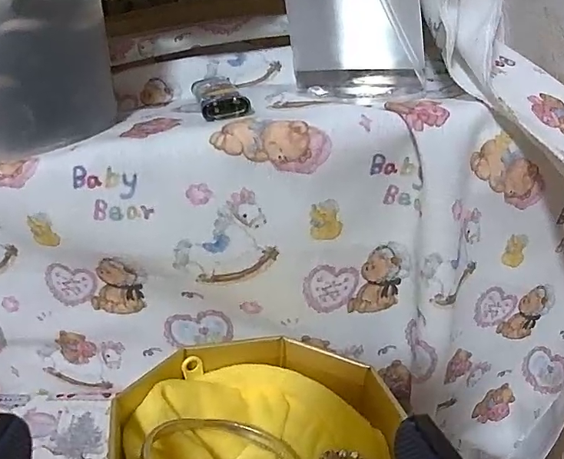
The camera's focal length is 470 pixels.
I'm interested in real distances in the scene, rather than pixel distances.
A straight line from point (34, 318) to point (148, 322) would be 6.5 cm long.
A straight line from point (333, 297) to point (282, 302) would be 2.5 cm long.
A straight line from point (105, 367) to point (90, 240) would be 8.4 cm long.
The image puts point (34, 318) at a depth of 22.5 cm.
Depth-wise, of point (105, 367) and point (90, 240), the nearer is point (90, 240).
